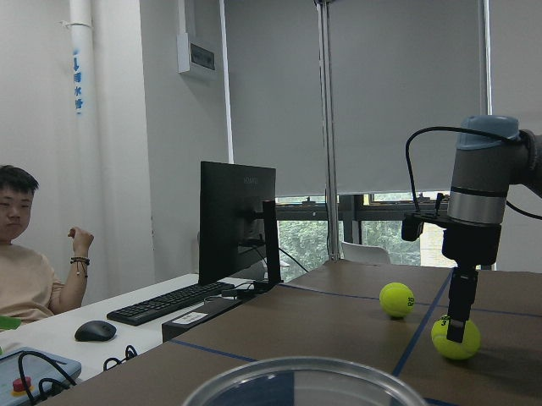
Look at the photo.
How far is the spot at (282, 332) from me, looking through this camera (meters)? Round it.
About 0.74 m
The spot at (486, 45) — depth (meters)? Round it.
About 2.17 m
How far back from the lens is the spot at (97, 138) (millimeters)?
About 2370 mm
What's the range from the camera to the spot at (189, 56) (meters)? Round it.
About 2.49 m
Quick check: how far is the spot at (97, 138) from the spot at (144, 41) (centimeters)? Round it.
About 64 cm
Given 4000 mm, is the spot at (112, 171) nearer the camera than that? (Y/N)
Y
